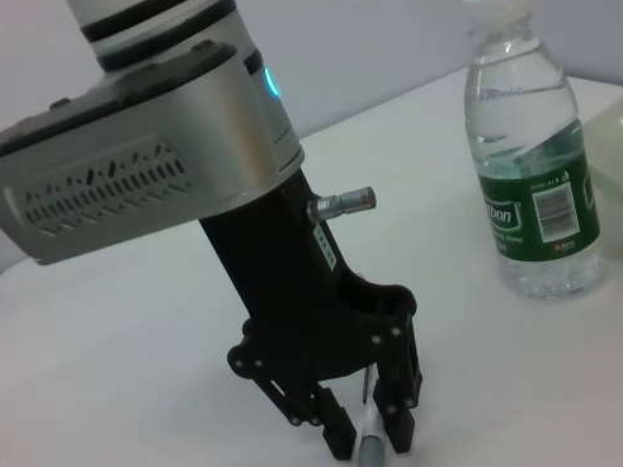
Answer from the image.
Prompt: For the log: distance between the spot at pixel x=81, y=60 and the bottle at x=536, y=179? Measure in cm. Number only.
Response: 54.0

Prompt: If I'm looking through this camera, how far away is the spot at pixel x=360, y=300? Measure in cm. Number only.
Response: 32.8

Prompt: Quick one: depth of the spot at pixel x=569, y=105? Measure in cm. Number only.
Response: 40.0

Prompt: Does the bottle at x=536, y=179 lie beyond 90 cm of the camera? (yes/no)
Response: No

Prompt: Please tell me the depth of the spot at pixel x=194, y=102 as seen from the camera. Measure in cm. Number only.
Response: 23.9

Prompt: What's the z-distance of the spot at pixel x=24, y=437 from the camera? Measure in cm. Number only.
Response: 50.7

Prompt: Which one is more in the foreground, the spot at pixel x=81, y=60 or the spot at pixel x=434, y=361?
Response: spot at pixel x=434, y=361

